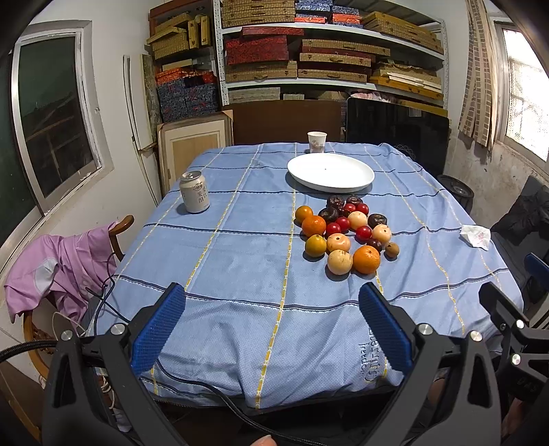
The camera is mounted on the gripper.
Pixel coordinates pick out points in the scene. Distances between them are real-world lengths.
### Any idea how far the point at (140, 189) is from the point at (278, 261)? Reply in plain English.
roughly 153.8cm

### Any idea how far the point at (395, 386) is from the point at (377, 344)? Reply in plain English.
roughly 7.2cm

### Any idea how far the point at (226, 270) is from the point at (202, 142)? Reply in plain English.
roughly 140.8cm

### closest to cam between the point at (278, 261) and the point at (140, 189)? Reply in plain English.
That would be the point at (278, 261).

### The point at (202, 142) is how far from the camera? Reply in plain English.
147.2cm, roughly.

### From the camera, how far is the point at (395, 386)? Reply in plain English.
The camera is 17.7cm from the point at (395, 386).

